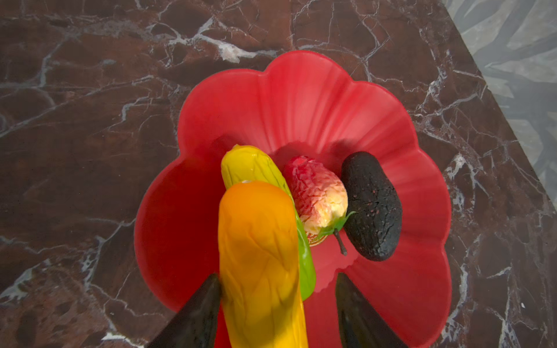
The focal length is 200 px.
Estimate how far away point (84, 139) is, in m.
0.152
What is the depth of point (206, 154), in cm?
14.2
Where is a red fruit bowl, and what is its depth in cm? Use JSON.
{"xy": [294, 109], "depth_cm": 18.9}
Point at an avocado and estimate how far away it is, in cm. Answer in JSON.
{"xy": [372, 227], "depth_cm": 15.8}
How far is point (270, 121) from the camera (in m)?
0.183
